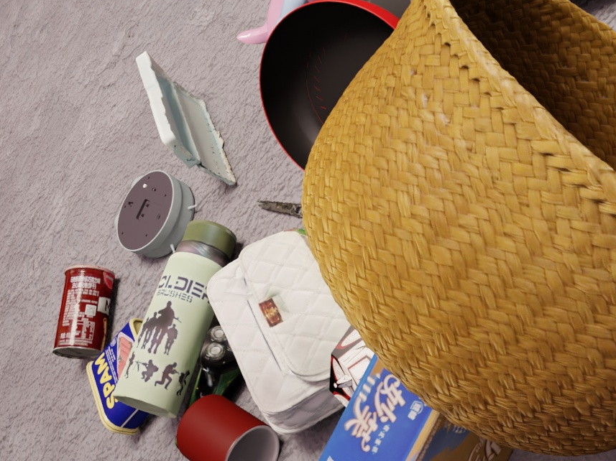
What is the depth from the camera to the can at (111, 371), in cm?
83.8
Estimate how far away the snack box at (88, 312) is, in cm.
94.5
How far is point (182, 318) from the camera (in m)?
0.742
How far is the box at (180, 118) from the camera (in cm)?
90.1
